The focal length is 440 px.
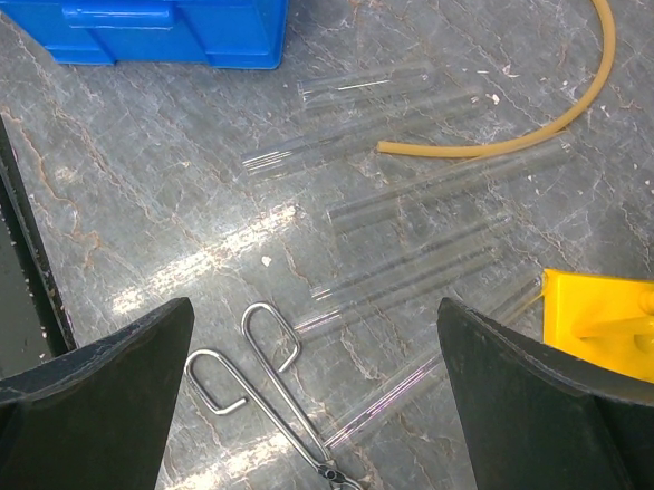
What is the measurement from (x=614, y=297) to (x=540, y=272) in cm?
4.4

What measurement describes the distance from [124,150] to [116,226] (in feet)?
0.199

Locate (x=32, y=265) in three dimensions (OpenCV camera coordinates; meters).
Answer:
(-0.222, 0.015, 0.322)

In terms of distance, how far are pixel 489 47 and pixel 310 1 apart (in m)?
0.144

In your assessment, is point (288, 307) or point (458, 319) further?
point (288, 307)

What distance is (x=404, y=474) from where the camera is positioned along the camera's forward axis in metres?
0.273

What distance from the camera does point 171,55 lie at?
325mm

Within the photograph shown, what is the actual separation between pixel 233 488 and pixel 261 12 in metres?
0.307

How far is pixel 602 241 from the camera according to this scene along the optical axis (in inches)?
11.58

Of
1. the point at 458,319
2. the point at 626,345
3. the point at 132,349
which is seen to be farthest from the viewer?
the point at 626,345

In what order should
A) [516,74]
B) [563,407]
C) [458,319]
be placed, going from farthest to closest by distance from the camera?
[516,74]
[458,319]
[563,407]

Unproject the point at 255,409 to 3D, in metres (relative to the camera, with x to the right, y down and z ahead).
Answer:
(-0.048, 0.110, 0.288)

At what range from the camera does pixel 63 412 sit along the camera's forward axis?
7.4 centimetres

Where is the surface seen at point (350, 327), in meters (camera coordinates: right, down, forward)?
(0.016, 0.056, 0.295)

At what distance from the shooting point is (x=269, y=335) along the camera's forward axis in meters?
0.298

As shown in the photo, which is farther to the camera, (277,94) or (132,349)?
(277,94)

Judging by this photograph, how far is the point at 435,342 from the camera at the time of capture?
289mm

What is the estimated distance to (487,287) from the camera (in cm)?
29.4

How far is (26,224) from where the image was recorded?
0.330 meters

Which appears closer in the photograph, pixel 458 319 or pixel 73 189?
pixel 458 319

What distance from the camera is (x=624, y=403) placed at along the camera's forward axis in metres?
0.062

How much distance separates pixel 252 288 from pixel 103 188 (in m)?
0.142

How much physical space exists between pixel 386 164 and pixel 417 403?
165 mm
